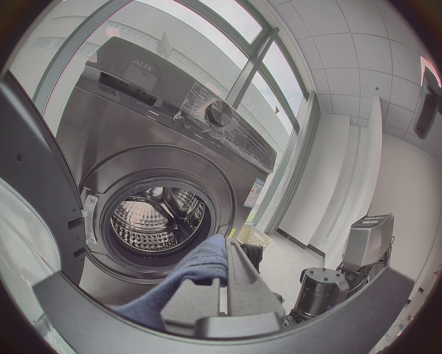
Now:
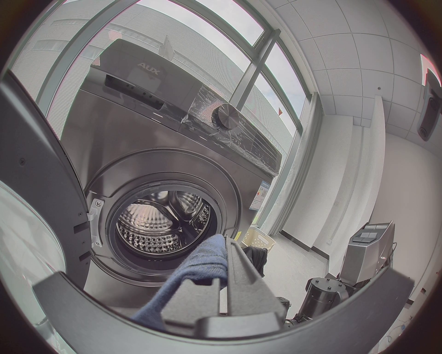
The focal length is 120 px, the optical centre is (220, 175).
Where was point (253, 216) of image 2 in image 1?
[247, 213]
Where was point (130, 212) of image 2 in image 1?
[126, 210]
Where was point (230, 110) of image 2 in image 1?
[223, 106]
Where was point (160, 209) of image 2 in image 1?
[155, 206]
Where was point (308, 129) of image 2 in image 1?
[305, 128]
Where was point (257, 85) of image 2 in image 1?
[254, 83]
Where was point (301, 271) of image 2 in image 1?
[297, 268]
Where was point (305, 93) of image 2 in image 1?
[303, 92]
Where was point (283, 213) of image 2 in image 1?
[280, 211]
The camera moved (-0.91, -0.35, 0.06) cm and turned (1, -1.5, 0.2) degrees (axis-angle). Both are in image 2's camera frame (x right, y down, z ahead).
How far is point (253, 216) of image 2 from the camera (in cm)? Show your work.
In image 1: (247, 213)
Lens distortion: small
Without the rotation = (247, 213) rotated by (-1, 1.5, -0.2) degrees = (251, 215)
Shift in x = 251 − 253 = -2 px, too small to triangulate
Depth ≈ 43.7 cm
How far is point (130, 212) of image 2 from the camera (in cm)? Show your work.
In image 1: (126, 210)
Lens distortion: too large to triangulate
Depth ≈ 45.2 cm
